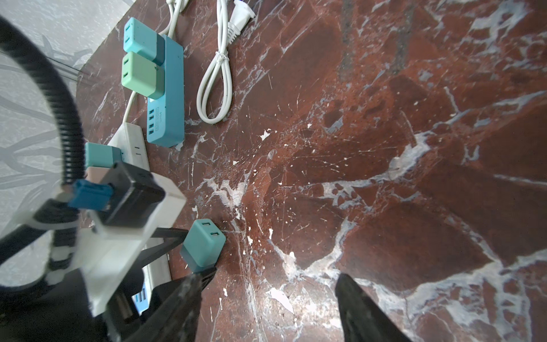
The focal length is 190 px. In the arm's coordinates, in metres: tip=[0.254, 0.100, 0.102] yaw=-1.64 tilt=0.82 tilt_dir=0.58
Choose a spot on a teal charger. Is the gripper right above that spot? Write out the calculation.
Teal charger: at (206, 239)
Where the gripper would land: (321, 246)
Offset right in the image ≈ -0.121 m
Offset up in the image ≈ 0.000 m
Image right, in the arm's axes = (cos(yaw), sin(yaw)) = (cos(-1.64), sin(-1.64)) = (-0.069, -0.998)
Image up, in the arm's axes = (-sin(yaw), cos(yaw)) = (0.998, -0.069)
Move = offset right × image right + offset up × image up = -0.121 × (-0.069, -0.998) + 0.000 × (0.998, -0.069) = (0.008, 0.121) m
Target = tip + move = (0.254, 0.100) + (0.008, 0.121) = (0.262, 0.221) m
Length of the move = √(0.008² + 0.121²) = 0.121 m
Lined up (within 0.02 m)? 0.121 ≥ 0.02, so no
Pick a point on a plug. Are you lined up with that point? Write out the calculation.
Plug: at (242, 13)
Where the gripper would land: (321, 246)
Offset right in the image ≈ -0.077 m
Offset up in the image ≈ 0.250 m
Image right, in the arm's axes = (cos(yaw), sin(yaw)) = (cos(-1.64), sin(-1.64)) = (-0.069, -0.998)
Image up, in the arm's axes = (-sin(yaw), cos(yaw)) = (0.998, -0.069)
Move = offset right × image right + offset up × image up = -0.077 × (-0.069, -0.998) + 0.250 × (0.998, -0.069) = (0.255, 0.060) m
Target = tip + move = (0.254, 0.100) + (0.255, 0.060) = (0.509, 0.160) m
Length of the move = √(0.255² + 0.060²) = 0.262 m
Lined up (within 0.02 m)? 0.262 ≥ 0.02, so no
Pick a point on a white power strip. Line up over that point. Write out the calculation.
White power strip: at (128, 139)
Where the gripper would land: (321, 246)
Offset right in the image ≈ -0.318 m
Offset up in the image ≈ 0.140 m
Image right, in the arm's axes = (cos(yaw), sin(yaw)) = (cos(-1.64), sin(-1.64)) = (-0.069, -0.998)
Image up, in the arm's axes = (-sin(yaw), cos(yaw)) = (0.998, -0.069)
Move = offset right × image right + offset up × image up = -0.318 × (-0.069, -0.998) + 0.140 × (0.998, -0.069) = (0.162, 0.308) m
Target = tip + move = (0.254, 0.100) + (0.162, 0.308) = (0.416, 0.408) m
Length of the move = √(0.162² + 0.308²) = 0.348 m
Lined up already (within 0.02 m)? 0.348 ≥ 0.02, so no
